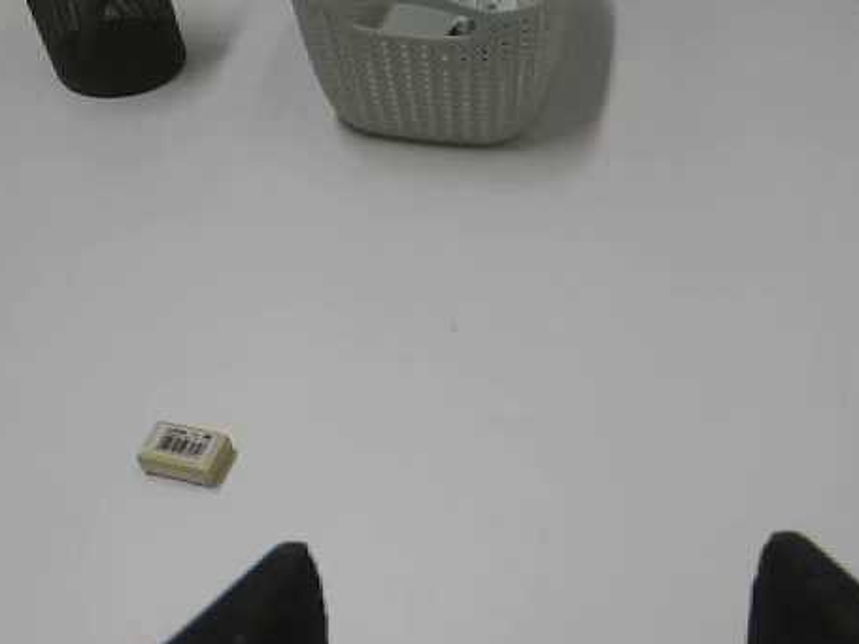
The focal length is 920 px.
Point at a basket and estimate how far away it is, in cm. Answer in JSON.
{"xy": [446, 85], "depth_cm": 49.8}
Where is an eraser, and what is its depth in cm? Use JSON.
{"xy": [185, 452], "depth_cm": 39.0}
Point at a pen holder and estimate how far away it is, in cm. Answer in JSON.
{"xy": [110, 42], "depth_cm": 53.9}
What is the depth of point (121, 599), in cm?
36.1
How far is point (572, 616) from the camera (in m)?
0.362
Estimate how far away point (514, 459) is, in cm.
40.6
